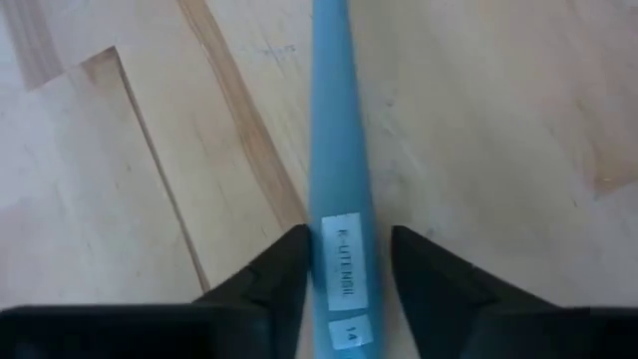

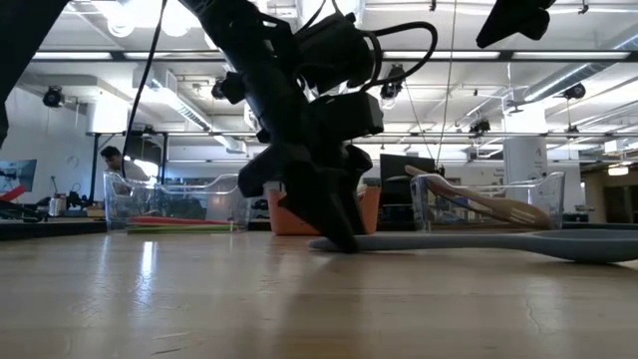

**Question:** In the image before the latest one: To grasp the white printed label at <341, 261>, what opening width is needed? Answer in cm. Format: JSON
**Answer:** {"answer_cm": 1.2}

